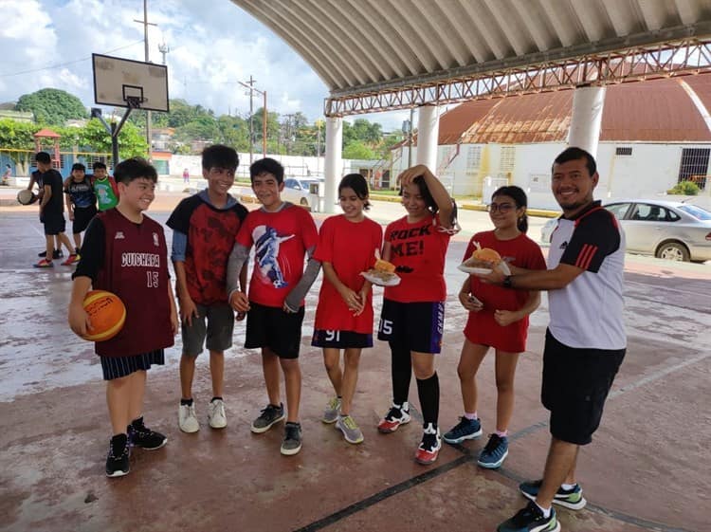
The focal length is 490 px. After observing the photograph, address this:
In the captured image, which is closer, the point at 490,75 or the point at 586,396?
the point at 586,396

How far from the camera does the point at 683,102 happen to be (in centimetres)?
2741

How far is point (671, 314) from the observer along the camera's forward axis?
652cm

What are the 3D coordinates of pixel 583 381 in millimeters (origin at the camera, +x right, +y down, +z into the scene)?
(991, 503, 2121)

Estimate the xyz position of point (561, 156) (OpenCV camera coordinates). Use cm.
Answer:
(96, -51, 227)

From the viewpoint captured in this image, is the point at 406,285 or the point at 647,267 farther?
the point at 647,267

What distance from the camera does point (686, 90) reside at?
28.7 metres

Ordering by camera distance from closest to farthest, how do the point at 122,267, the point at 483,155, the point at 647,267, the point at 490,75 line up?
the point at 122,267 → the point at 647,267 → the point at 490,75 → the point at 483,155

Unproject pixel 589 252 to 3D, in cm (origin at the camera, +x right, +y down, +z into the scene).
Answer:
(98, -6, 205)

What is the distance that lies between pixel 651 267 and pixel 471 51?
7083 mm

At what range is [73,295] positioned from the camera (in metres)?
2.37

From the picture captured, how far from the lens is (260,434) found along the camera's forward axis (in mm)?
3031

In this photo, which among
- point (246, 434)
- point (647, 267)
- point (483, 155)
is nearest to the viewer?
point (246, 434)

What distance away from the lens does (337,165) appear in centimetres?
1880

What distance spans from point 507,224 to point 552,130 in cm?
3044

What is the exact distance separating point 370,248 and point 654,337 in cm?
421

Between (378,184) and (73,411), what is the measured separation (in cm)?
4194

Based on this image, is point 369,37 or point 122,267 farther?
point 369,37

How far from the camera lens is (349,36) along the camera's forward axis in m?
15.1

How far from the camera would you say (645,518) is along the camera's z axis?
2377 mm

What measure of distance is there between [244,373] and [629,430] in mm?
2863

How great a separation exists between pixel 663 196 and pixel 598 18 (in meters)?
17.2

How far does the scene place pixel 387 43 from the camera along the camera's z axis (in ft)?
48.2
